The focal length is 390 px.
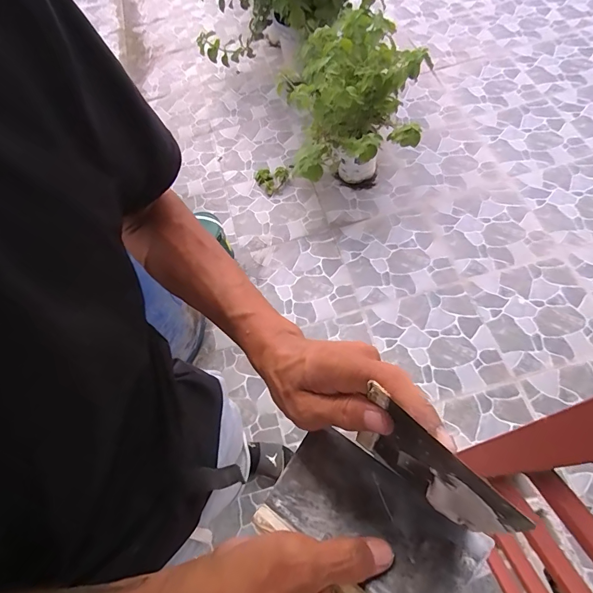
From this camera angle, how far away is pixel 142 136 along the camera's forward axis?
1.073 feet

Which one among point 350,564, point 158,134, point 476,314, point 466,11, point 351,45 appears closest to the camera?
point 350,564

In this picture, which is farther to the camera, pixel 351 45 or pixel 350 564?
pixel 351 45

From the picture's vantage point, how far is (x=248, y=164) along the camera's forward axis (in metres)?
1.728

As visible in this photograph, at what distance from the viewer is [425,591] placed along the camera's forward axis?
233 mm

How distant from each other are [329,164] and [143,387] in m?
1.350

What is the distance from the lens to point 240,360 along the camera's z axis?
139.0cm

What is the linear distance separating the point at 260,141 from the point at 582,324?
146.5 cm

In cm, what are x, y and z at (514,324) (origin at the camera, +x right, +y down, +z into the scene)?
(75.1, 9.6, 135.1)

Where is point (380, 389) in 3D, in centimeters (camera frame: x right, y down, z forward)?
(4.5, 5.0, 21.1)

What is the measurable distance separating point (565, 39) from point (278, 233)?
5.804ft

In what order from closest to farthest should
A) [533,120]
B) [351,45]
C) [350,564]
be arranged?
[350,564] → [351,45] → [533,120]

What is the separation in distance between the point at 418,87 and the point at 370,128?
63.4cm

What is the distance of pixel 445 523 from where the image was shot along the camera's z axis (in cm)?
26.3

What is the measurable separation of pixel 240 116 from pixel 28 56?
5.932 ft

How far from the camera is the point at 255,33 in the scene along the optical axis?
1.774 metres

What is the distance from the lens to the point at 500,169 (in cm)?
164.6

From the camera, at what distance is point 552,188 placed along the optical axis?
159.7 centimetres

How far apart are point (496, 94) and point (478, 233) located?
0.770 metres

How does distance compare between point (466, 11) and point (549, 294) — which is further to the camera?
point (466, 11)

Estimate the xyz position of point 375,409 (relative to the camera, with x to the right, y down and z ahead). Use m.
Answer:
(0.046, 0.066, 0.227)

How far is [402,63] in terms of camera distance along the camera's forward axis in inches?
46.05

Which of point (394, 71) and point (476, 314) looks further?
point (476, 314)
